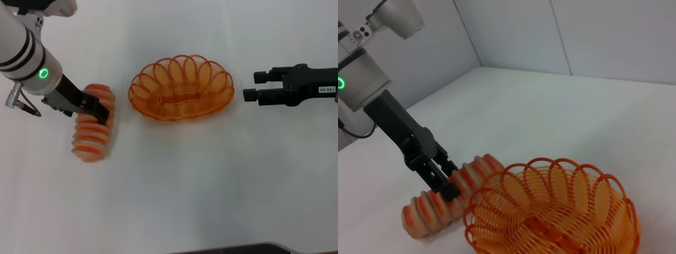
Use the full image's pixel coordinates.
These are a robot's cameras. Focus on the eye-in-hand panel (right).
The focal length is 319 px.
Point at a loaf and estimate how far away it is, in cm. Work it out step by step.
Pixel: (425, 214)
Edges: (404, 229), (501, 164)
Apparent size = √((501 − 404)² + (229 − 164)²) = 117 px
True size ≈ 15.4 cm
Depth = focal length × true size / apparent size = 319 × 15.4 / 117 = 42.0 cm
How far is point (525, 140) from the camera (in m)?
0.560
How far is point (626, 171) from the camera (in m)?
0.404
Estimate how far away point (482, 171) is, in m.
0.449
